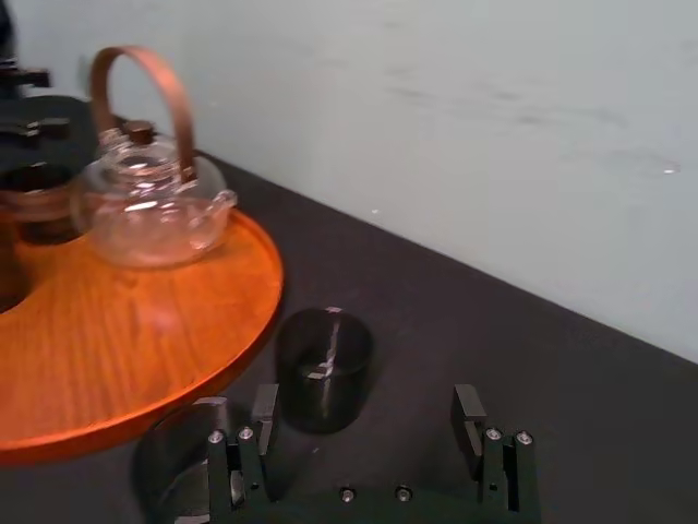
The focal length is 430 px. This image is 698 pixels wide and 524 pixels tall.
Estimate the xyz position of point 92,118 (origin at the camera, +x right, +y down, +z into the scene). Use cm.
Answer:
(-45.0, -26.0, 73.8)

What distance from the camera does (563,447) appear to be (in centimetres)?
29.8

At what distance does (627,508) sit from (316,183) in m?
0.457

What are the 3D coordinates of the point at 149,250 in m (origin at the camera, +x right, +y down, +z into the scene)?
(-0.183, -0.016, 0.387)

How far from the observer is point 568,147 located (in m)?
0.385

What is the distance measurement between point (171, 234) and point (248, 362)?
0.146 m

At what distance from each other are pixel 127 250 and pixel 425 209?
0.311 metres

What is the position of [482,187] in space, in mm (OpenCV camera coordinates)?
(135, -84, 443)

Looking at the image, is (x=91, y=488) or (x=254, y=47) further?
(x=254, y=47)

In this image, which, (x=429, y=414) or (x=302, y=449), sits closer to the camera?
(x=302, y=449)

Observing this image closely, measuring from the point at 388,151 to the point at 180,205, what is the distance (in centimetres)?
23.5

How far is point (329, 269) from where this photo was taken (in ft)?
1.456

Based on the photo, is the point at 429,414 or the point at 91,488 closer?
the point at 91,488

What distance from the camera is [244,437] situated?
0.494 feet

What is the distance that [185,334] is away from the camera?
343 mm

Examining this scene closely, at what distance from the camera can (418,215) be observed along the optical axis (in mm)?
501

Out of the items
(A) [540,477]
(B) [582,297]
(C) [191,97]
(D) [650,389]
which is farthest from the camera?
(C) [191,97]

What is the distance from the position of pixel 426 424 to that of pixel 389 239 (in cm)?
24.8

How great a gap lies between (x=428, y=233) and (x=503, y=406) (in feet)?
0.769

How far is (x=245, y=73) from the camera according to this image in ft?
1.846

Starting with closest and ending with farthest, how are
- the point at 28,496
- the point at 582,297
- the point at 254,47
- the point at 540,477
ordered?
the point at 28,496 → the point at 540,477 → the point at 582,297 → the point at 254,47

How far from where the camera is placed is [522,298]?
0.437 m

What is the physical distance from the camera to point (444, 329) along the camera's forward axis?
387 mm
